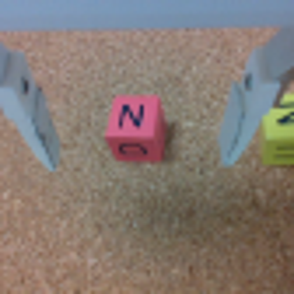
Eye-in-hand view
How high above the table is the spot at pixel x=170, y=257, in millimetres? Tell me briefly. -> The spot at pixel x=170, y=257 is 0 millimetres above the table.
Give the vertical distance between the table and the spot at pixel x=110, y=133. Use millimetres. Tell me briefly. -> Measured up from the table, the spot at pixel x=110, y=133 is at 34 millimetres.
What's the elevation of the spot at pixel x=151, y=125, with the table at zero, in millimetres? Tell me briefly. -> The spot at pixel x=151, y=125 is 34 millimetres above the table.
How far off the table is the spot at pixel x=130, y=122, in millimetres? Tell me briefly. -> The spot at pixel x=130, y=122 is 34 millimetres above the table.
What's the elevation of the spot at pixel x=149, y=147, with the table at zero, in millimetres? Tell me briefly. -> Relative to the table, the height of the spot at pixel x=149, y=147 is 20 millimetres.
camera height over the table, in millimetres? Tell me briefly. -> The lens's height over the table is 235 millimetres.
